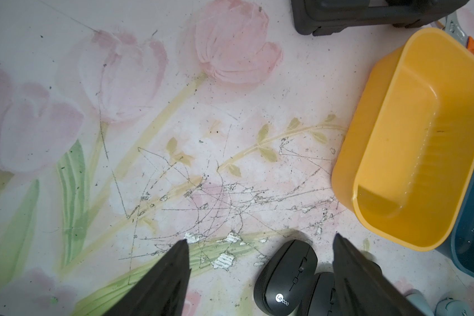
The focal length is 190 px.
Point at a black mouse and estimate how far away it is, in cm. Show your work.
Position in the image: (285, 278)
Opposite edges: (265, 266), (306, 289)
Apparent size = √((306 − 265)² + (289 − 266)²) = 47 px
Actual size ≈ 6.0 cm
Depth = focal length × actual size / apparent size = 190 × 6.0 / 47 = 24.3 cm
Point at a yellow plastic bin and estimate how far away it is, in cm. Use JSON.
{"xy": [402, 171], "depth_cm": 29.8}
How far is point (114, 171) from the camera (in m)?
0.215
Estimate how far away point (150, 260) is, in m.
0.226
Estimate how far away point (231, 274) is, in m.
0.248
